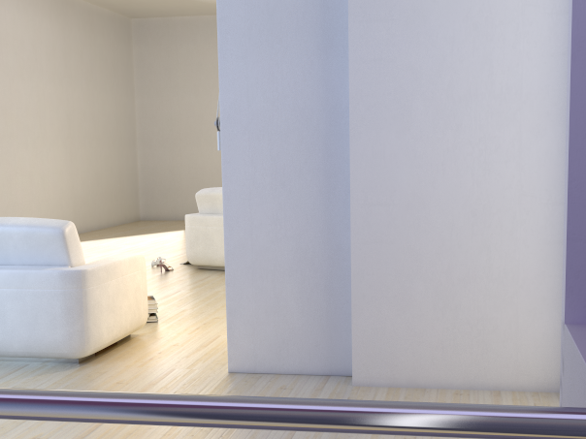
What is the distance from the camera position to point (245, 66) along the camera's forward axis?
4.60 meters

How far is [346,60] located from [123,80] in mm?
11297

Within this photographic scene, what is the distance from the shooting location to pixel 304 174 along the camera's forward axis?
15.1ft

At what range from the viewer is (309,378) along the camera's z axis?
4604mm

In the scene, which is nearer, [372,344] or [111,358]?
[372,344]

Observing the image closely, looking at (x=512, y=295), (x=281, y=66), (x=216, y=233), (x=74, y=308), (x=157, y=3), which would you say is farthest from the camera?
(x=157, y=3)

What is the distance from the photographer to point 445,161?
167 inches

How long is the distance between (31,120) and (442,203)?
9.01m

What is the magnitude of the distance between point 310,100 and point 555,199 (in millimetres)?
1350

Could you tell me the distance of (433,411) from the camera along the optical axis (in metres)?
1.11

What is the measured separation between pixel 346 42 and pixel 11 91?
26.7ft

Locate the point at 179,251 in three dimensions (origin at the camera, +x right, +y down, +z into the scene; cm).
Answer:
(-140, 40, 1075)

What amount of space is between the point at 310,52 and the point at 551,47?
1.21 meters

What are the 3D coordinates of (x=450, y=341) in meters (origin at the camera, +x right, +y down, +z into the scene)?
(0.80, 0.62, 4.31)

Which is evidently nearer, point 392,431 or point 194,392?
point 392,431

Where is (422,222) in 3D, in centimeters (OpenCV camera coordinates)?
(65, 1, 429)

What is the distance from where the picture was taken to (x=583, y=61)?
2.09m

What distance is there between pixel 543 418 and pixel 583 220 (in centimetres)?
114

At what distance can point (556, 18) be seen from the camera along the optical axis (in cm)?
408

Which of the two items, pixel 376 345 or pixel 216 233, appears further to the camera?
pixel 216 233

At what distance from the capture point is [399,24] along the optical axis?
4236mm

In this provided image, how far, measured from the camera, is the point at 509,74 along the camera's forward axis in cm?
415

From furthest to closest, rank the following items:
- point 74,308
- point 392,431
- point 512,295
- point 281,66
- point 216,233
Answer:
point 216,233
point 74,308
point 281,66
point 512,295
point 392,431
